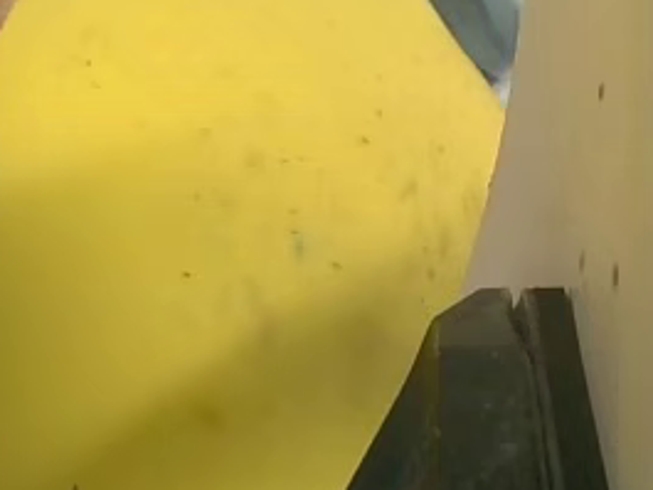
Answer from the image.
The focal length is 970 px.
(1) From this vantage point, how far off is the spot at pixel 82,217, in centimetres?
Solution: 20.1 centimetres
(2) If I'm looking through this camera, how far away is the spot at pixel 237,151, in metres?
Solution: 0.254 metres
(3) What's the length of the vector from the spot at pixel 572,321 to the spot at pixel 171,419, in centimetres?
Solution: 12.5 centimetres
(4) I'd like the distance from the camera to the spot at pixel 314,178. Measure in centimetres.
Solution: 27.2 centimetres
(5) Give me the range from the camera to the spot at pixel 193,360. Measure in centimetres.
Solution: 20.1 centimetres
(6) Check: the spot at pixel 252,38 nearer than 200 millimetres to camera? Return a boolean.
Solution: false
